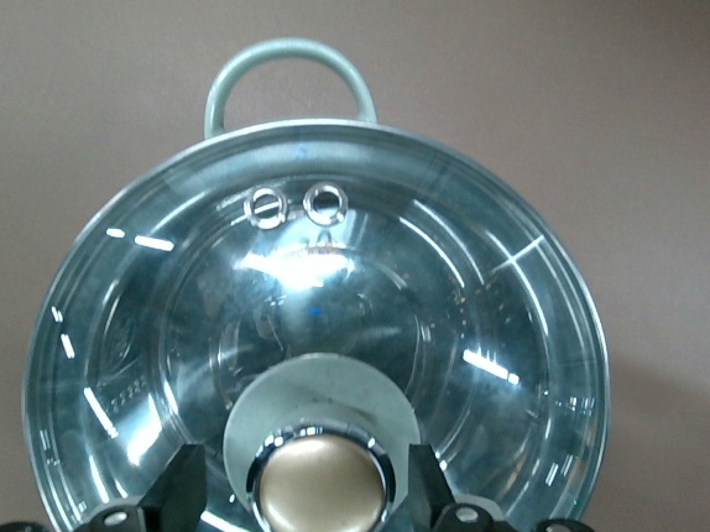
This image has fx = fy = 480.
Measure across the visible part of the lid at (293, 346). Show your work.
Actual span: about 23.5 cm
Opposite edges: (31, 346), (604, 346)
Span in the image = 604 - 31 = 573 px
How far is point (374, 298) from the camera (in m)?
0.233
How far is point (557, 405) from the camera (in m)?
0.210
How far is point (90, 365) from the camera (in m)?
0.208
